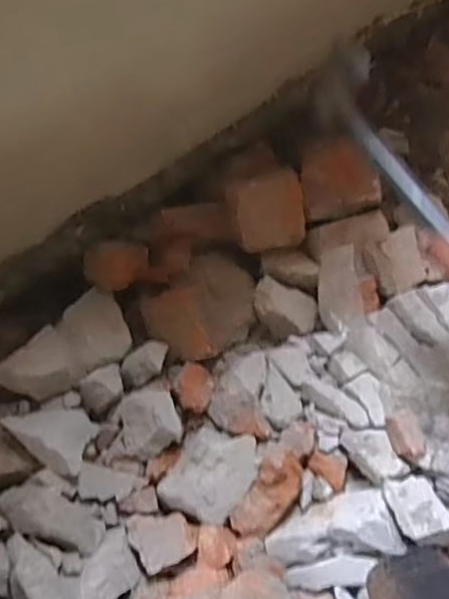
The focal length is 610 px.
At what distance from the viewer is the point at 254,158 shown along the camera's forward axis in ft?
2.40

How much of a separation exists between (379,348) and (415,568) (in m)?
0.22

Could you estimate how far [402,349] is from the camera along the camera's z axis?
2.232 feet

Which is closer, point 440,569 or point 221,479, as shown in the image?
point 440,569

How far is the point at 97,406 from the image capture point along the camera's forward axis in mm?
686

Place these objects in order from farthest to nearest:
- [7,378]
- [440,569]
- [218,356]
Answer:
1. [218,356]
2. [7,378]
3. [440,569]

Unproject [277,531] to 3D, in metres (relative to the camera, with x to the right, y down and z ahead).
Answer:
(0.055, 0.243, 0.648)

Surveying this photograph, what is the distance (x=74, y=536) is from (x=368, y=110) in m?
0.64

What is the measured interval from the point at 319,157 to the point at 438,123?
188 millimetres

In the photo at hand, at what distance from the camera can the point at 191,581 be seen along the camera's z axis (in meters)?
0.62

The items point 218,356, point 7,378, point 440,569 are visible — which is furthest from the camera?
point 218,356

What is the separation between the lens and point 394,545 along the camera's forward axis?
24.03 inches

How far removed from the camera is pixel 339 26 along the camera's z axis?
743 millimetres

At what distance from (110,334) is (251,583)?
0.30 m

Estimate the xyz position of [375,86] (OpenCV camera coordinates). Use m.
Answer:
(0.200, -0.282, 0.809)

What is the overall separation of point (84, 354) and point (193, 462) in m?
0.17

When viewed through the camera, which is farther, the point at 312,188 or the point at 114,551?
the point at 312,188

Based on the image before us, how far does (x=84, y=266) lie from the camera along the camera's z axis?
73.1cm

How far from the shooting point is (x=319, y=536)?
0.62 metres

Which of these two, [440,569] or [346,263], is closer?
[440,569]

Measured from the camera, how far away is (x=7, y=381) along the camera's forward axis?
64.8 centimetres

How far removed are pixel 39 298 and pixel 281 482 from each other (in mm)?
362

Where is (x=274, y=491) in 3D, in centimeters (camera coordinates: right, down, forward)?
(5.0, 19.5, 62.6)
